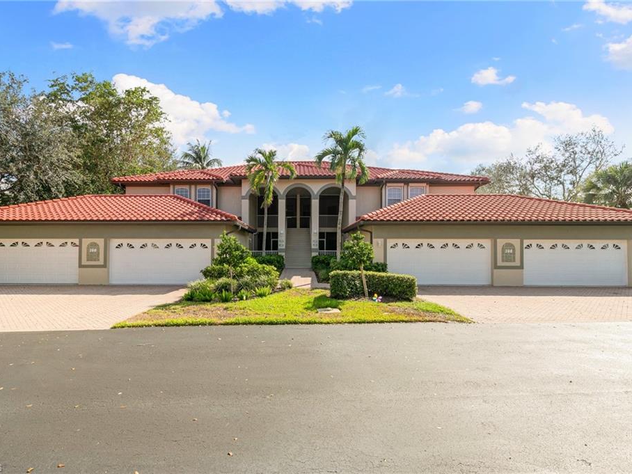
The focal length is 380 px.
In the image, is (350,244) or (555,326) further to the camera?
(350,244)

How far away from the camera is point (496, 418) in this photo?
13.3 feet

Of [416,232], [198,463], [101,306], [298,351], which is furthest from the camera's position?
[416,232]

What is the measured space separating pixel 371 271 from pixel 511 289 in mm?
6060

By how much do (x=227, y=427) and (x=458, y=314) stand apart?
7.50 meters

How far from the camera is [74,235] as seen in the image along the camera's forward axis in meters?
16.3

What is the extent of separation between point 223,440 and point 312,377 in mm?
1927

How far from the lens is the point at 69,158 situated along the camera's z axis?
23.8 m

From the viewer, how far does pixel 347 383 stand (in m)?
5.06

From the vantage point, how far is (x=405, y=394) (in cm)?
472

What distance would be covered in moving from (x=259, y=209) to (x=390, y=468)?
25.9 m

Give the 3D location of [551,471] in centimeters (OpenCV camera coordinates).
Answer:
(192, 191, 311)

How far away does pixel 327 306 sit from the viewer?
10.7m

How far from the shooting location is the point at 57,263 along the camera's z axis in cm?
1628

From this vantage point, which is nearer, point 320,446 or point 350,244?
point 320,446

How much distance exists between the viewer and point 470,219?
1622 centimetres

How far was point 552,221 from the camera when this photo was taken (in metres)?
16.1

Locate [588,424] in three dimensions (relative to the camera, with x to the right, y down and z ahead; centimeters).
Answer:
(279, 193, 392)

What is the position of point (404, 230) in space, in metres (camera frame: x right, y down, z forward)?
(3.90, -0.31, 16.69)

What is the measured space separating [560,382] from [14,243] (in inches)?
779

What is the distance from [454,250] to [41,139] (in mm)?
23240

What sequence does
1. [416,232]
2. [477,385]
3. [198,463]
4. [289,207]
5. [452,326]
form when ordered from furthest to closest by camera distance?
[289,207]
[416,232]
[452,326]
[477,385]
[198,463]

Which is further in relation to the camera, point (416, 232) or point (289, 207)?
point (289, 207)
